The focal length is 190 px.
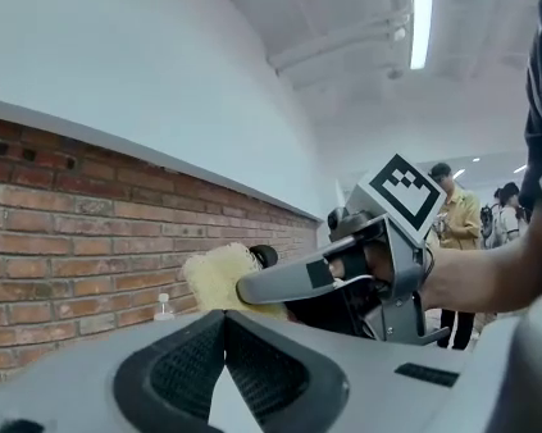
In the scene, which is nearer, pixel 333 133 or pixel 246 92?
pixel 246 92

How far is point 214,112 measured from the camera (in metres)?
0.755

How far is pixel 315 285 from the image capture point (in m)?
0.143

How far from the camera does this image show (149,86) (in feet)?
1.490

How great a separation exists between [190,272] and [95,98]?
1.678ft

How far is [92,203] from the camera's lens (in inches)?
15.75

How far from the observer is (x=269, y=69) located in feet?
5.160

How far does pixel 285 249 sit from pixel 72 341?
1.597m

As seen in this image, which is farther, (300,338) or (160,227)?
(160,227)

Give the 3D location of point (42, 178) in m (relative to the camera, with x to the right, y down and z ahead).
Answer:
(-0.561, -0.101, 0.271)

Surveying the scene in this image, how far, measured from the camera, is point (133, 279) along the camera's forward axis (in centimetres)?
49.8

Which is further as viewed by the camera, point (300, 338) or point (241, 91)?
point (241, 91)

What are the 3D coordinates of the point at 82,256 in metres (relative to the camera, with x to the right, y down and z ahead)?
(-0.500, 0.114, 0.361)

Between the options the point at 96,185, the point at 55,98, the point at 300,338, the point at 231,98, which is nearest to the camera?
the point at 300,338

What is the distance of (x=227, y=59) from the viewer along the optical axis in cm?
91.7

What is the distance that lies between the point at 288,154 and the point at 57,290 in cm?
169.6

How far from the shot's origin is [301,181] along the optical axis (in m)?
1.933

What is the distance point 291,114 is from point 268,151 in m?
0.976

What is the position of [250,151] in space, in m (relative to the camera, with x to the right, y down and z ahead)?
(-0.102, -0.351, 1.018)

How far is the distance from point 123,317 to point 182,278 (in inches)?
10.70

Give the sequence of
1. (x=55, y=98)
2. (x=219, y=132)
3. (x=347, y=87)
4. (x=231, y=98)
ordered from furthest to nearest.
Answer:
(x=347, y=87)
(x=231, y=98)
(x=219, y=132)
(x=55, y=98)

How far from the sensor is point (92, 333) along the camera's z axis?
346 millimetres

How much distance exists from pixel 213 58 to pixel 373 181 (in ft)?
3.472
